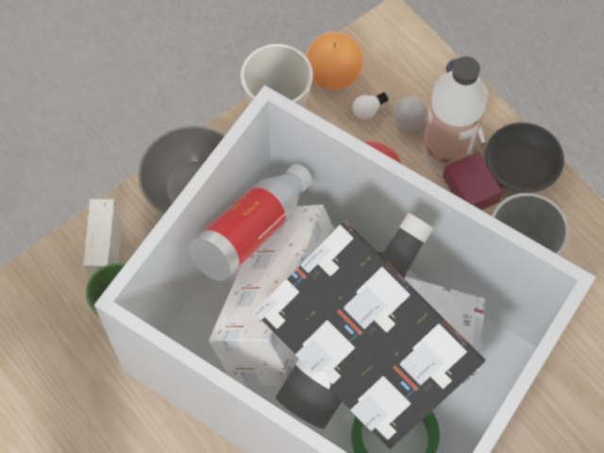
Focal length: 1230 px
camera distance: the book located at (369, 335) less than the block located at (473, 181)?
yes

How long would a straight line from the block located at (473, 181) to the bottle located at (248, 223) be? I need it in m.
It comes to 0.33m.

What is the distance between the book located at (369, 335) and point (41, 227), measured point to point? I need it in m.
They're about 1.12m apart.

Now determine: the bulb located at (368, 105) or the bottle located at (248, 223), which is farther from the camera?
Looks like the bulb.

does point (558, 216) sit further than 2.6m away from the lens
no

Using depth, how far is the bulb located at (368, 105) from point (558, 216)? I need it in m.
I'd say 0.28m.

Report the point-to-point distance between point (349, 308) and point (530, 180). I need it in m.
Just about 0.41m.

